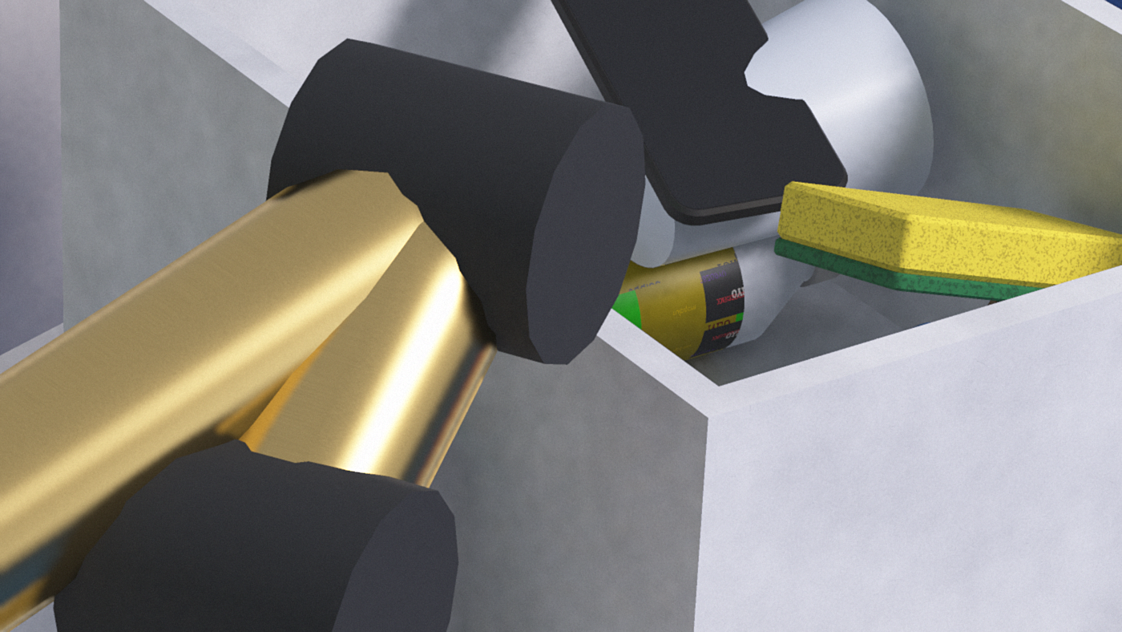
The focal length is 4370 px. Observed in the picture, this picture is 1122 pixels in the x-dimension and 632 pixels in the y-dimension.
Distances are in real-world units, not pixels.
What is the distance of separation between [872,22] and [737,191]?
10.1 centimetres

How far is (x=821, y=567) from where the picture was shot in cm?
133.9

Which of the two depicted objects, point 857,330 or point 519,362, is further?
point 857,330

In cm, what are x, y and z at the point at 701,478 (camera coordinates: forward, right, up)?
(129.4, 4.2, -4.8)

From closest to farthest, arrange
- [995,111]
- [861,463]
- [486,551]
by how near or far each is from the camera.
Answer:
[861,463] < [486,551] < [995,111]

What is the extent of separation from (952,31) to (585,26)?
13.9cm

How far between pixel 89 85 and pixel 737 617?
37.9cm

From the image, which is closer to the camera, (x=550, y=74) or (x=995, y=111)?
(x=995, y=111)

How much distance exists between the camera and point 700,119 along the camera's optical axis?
61.86 inches

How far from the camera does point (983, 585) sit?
1.386 metres

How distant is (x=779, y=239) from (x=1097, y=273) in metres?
0.175

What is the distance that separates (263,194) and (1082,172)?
11.90 inches

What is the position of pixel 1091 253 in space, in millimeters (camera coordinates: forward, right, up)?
(1510, 183, 22)

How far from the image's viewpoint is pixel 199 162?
1519 mm

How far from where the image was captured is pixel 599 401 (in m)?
1.333

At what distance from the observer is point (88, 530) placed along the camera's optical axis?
1.113m

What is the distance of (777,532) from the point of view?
4.334 ft

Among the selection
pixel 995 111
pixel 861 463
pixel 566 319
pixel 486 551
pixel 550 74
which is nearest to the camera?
pixel 566 319

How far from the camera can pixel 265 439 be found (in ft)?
3.708

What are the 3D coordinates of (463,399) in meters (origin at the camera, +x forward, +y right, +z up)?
(1.160, -0.026, -0.022)

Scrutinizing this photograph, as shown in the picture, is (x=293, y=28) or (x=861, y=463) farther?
(x=293, y=28)

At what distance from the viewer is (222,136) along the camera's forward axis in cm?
150.0

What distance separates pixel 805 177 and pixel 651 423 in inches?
10.69
